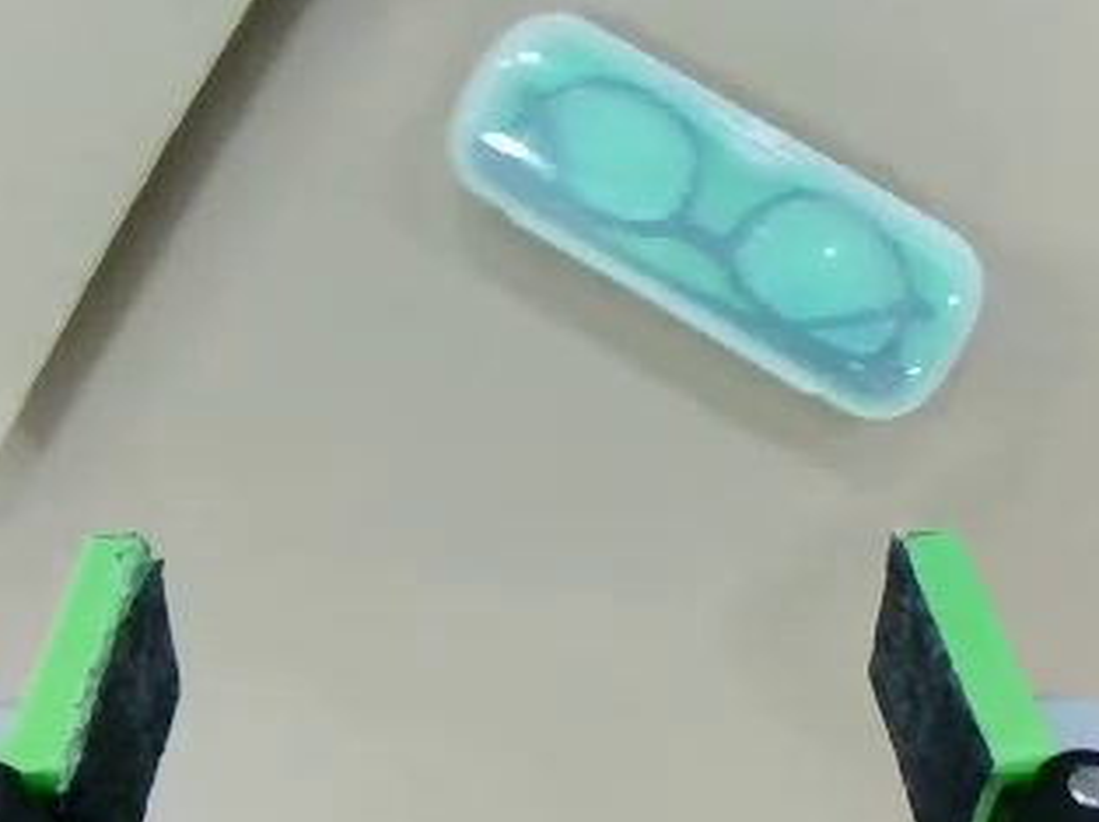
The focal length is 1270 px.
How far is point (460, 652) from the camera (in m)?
0.371
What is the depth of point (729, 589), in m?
0.372
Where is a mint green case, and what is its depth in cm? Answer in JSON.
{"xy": [817, 274], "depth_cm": 35.5}
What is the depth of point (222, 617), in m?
0.374
